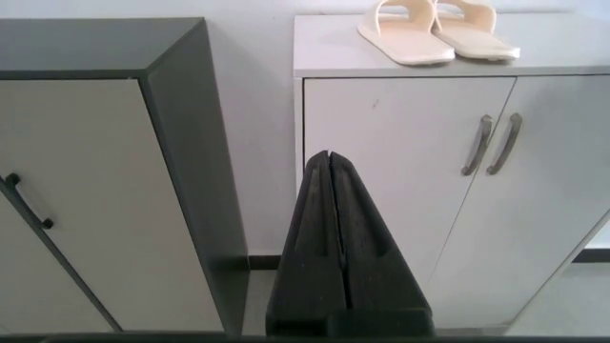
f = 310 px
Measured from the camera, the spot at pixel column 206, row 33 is 0.545 m away.
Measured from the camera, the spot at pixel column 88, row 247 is 0.507 m away.
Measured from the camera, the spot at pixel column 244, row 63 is 0.581 m away.
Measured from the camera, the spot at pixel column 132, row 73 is 0.342 m away.
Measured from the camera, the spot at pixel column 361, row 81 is 0.350 m away.
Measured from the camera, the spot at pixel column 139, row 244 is 0.504 m away.
